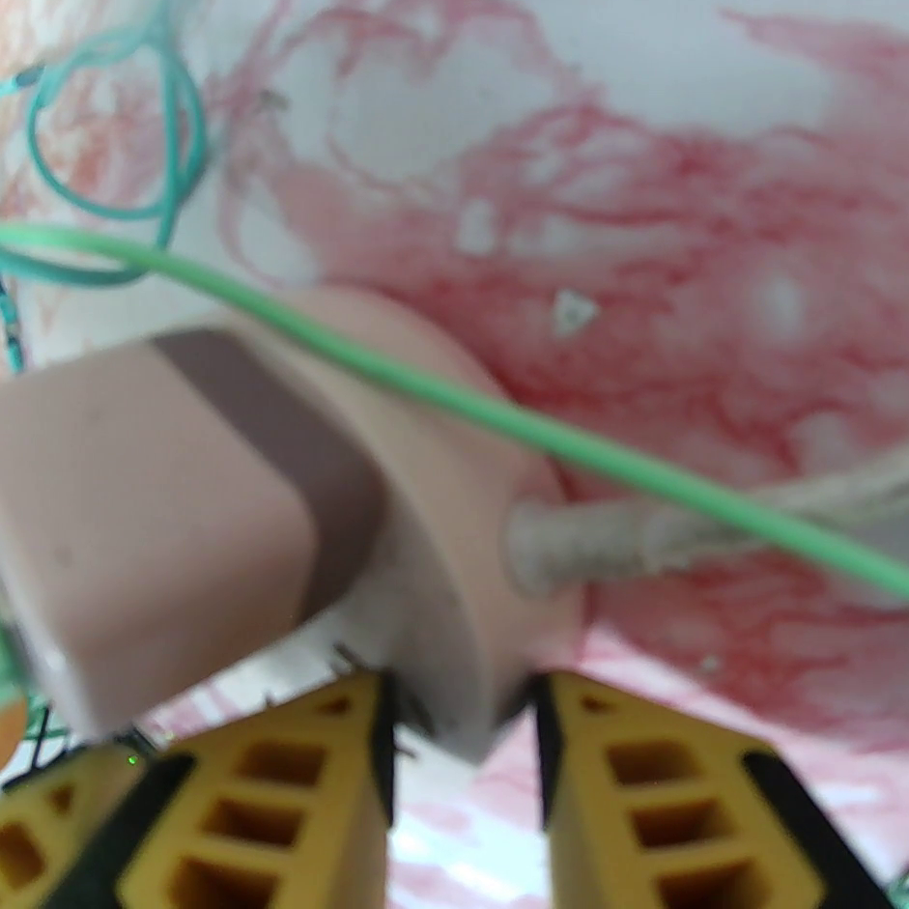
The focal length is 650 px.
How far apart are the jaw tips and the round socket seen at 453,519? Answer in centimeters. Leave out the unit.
3.5
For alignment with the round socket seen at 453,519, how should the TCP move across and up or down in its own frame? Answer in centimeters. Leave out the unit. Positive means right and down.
-0.5, -3.4
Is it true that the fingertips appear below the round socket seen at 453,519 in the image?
yes
